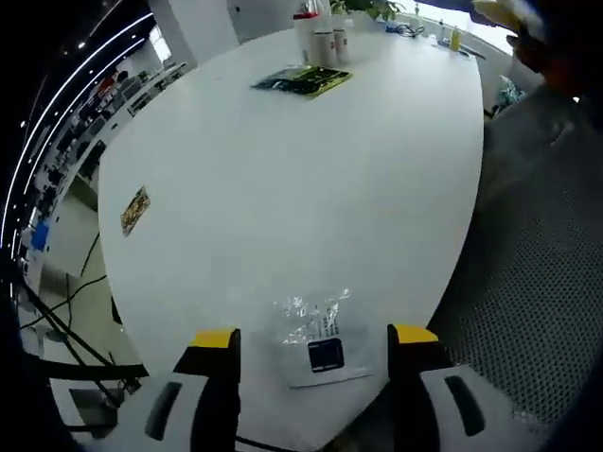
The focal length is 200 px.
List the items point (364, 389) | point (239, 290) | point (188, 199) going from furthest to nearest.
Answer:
point (188, 199) → point (239, 290) → point (364, 389)

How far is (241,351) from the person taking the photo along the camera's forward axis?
0.117 meters

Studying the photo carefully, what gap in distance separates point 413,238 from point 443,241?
2.7 cm

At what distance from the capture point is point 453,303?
105mm

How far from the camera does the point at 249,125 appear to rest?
23.4cm

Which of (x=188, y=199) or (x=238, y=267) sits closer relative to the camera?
(x=238, y=267)

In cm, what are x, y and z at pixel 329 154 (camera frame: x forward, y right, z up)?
(18.3, 2.7, 6.9)

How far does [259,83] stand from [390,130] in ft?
0.870

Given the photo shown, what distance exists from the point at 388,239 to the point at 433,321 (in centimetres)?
6.9

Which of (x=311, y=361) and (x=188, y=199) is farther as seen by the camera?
(x=188, y=199)

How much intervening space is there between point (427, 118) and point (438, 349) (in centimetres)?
25.5

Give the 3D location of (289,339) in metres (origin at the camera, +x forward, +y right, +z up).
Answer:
(0.117, -0.009, -0.074)

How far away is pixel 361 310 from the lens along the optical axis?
0.117m

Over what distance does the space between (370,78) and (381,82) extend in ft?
0.074

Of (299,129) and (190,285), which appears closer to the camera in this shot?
(190,285)

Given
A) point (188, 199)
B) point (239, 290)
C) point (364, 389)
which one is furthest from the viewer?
point (188, 199)

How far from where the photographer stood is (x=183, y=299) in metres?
0.142

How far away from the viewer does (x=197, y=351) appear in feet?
0.234

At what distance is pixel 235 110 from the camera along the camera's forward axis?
268 millimetres

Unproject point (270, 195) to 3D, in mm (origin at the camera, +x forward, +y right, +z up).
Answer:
(173, -27, 27)

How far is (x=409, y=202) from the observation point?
14.6cm

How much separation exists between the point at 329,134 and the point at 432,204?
12.5 centimetres

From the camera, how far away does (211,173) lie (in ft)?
0.668
